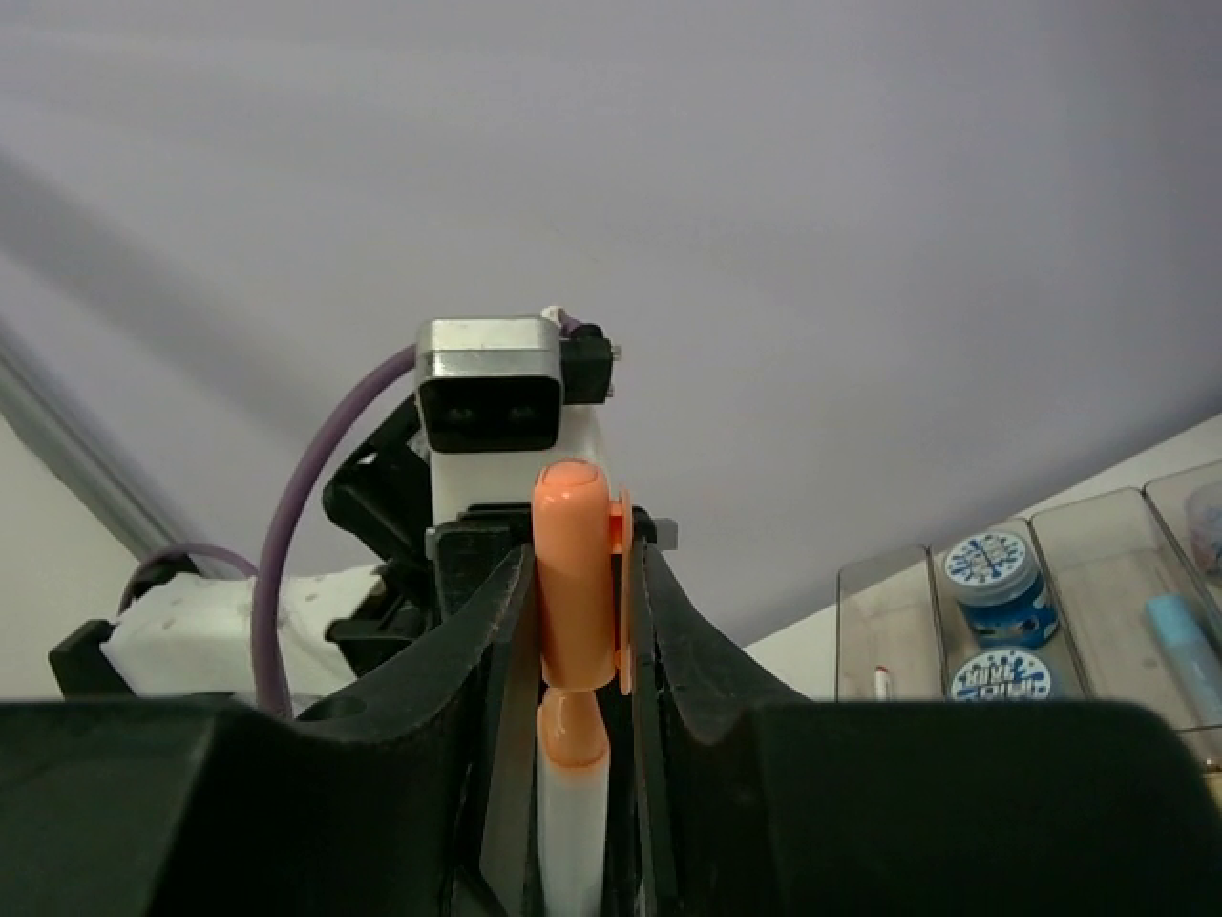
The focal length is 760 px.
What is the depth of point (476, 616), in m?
0.10
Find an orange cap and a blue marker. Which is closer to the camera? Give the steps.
Orange cap: pixel (569, 507), depth ~ 12.7 cm
Blue marker: pixel (1190, 658), depth ~ 47.0 cm
Compare the depths: 12.7 < 47.0
Closer to the camera: orange cap
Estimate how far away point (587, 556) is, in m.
0.13
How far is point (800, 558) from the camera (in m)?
0.73
